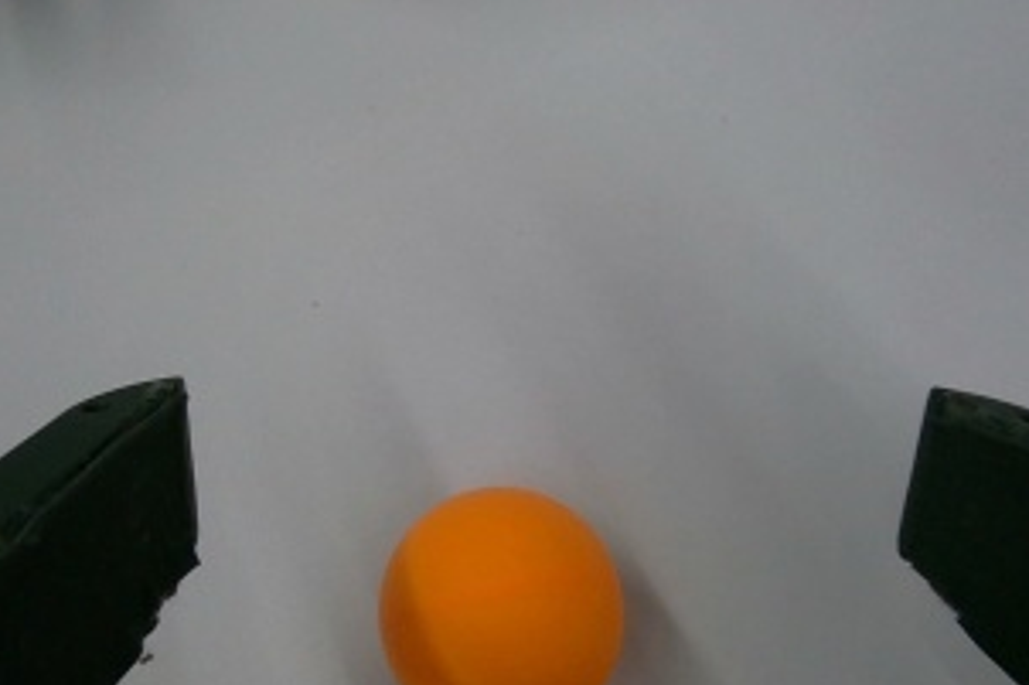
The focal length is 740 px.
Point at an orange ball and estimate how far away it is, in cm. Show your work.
Pixel: (502, 615)
Endpoints: (379, 613), (621, 613)
Apparent span = 621 - 379 = 242 px
Physical span ~ 3.8 cm
Distance from the camera = focal length * physical span / apparent span = 740 * 3.8 / 242 = 11.6 cm
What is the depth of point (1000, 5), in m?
0.228
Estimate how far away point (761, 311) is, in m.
0.174
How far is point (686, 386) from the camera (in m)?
0.165
